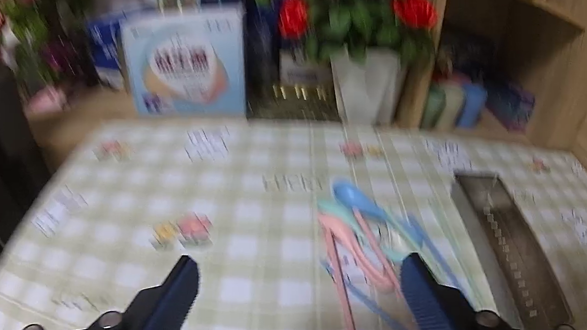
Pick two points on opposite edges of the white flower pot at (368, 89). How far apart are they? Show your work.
True size ≈ 13.6 cm
Edges: (334, 87), (402, 85)
Size in pixels = √((402 − 334)² + (87 − 85)²) = 68 px
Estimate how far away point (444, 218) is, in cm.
41.3
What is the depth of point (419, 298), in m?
0.096
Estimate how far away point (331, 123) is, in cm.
65.3
